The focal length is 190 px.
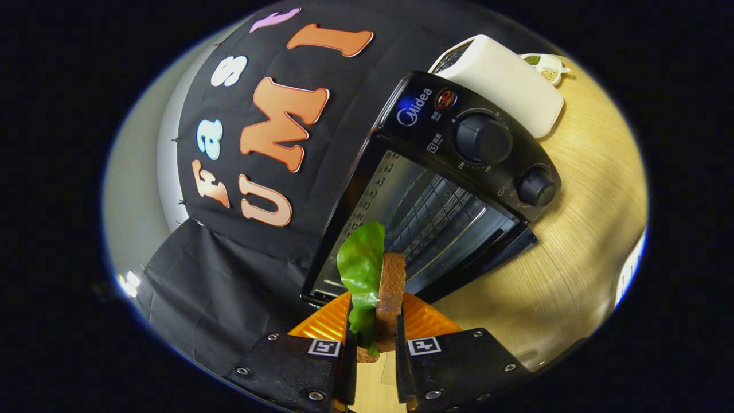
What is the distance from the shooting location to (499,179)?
112 millimetres

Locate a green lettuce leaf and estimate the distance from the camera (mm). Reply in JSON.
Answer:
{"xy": [361, 267], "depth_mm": 118}

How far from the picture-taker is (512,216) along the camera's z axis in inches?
5.47

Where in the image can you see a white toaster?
(504,80)

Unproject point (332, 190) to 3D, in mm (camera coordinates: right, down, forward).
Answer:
(-150, -99, 675)

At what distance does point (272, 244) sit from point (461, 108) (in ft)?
3.48

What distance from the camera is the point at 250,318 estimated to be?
663 millimetres

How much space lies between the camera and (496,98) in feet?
0.41

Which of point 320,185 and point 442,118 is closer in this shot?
point 442,118

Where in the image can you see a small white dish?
(547,66)

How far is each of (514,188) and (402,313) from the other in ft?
0.43

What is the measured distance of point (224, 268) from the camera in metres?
0.77

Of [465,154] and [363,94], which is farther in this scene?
[363,94]

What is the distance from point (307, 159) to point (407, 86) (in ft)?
1.91

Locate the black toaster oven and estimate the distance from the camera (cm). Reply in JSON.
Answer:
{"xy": [459, 166], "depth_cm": 11.1}

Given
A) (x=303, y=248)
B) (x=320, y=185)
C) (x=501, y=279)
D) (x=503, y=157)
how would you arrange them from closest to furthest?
(x=503, y=157) → (x=501, y=279) → (x=320, y=185) → (x=303, y=248)

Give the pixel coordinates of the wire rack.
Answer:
[430, 215]

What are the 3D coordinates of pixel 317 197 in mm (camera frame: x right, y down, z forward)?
(-214, -75, 699)

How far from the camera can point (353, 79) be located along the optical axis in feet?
1.33

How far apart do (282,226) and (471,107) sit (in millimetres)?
902

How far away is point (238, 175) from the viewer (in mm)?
647

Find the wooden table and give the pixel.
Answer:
[573, 241]

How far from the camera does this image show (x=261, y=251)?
95.7cm
